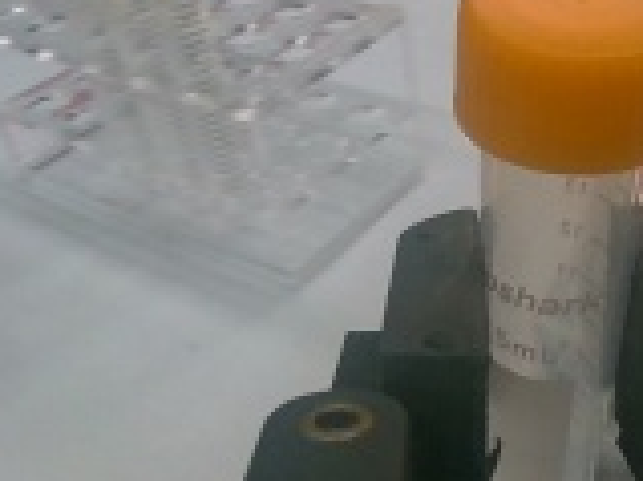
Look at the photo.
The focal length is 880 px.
Q: So how far away from us is point 147,341 in this picture? Tell me briefly.
A: Roughly 30.6 centimeters from the viewpoint.
Q: camera to the orange-capped tube @ 560,236 distance pls
Tell me briefly.
A: Estimated at 7.2 centimeters.
Q: Compute the depth of point 305,386 in camera coordinates. Tell me briefly.
A: About 27.8 centimeters.
Q: Is it the case that point 479,94 is closer to the camera than point 127,94?
A: Yep
Q: Is point 139,240 in front of point 406,402, as seen from the camera?
A: Nope
Q: depth from camera for point 10,163
Tell me briefly.
A: Looks like 41.2 centimeters.
